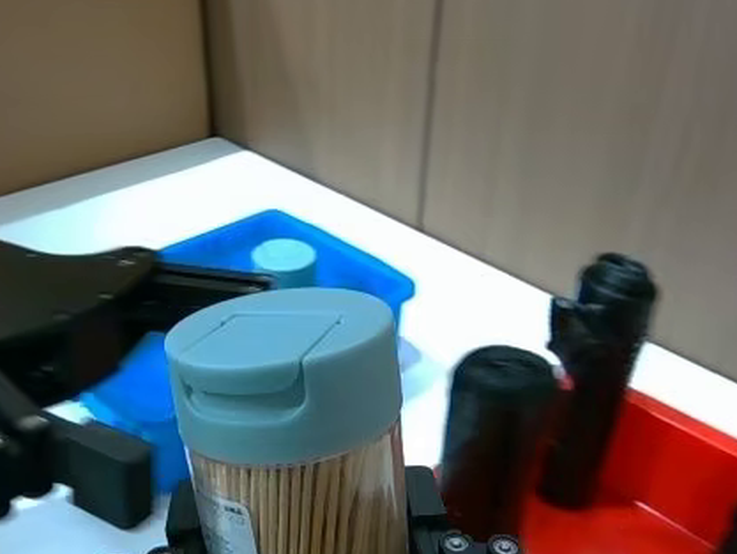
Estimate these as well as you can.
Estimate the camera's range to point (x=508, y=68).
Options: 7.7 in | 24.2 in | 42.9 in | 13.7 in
24.2 in
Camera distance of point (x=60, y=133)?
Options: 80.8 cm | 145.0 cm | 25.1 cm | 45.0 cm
80.8 cm
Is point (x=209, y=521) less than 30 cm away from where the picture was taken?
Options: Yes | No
Yes
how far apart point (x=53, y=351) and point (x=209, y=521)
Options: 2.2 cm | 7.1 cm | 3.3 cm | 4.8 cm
7.1 cm
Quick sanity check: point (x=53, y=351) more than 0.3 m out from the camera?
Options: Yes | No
No
